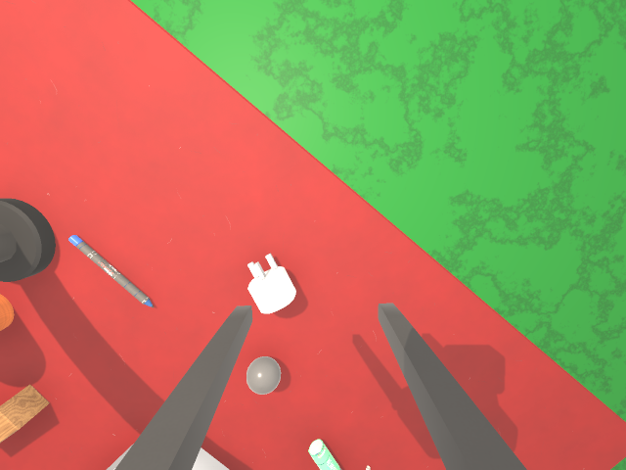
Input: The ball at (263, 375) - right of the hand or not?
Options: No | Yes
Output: No
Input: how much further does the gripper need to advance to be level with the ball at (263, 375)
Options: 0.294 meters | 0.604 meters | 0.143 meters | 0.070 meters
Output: 0.143 meters
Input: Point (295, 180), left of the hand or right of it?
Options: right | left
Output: left
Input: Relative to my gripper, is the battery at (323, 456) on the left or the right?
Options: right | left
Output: right
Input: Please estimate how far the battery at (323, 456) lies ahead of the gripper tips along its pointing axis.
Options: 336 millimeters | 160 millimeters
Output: 160 millimeters
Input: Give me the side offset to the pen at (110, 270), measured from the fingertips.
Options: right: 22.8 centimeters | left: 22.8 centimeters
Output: left: 22.8 centimeters
